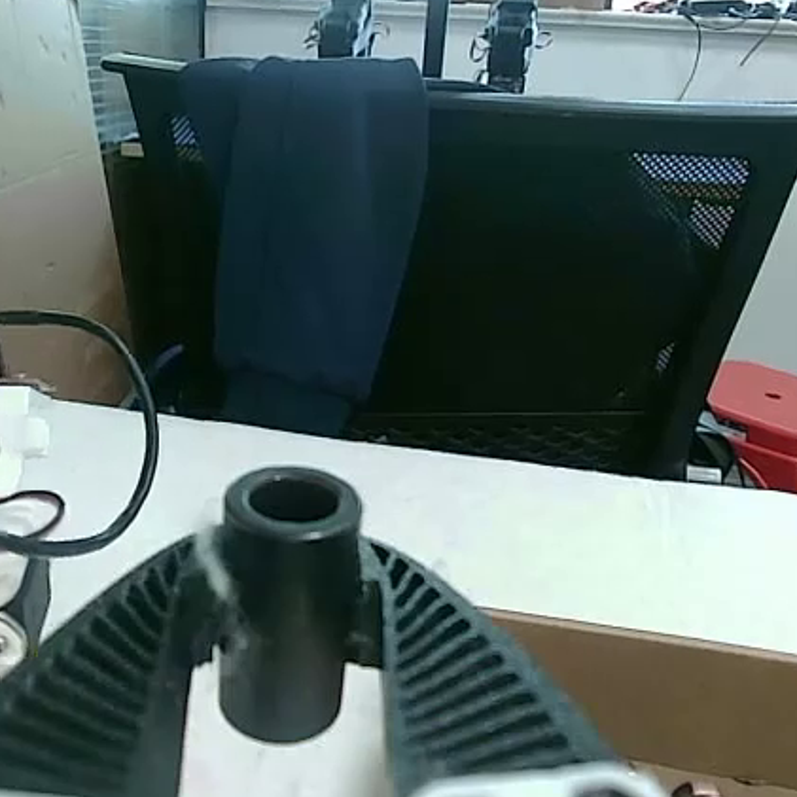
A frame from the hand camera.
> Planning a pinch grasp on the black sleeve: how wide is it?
roughly 2.0 cm
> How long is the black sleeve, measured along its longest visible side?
It's about 4.1 cm long.
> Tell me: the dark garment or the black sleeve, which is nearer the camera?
The black sleeve, it seems.
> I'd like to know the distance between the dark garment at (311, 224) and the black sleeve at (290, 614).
Estimated: 51.9 cm.
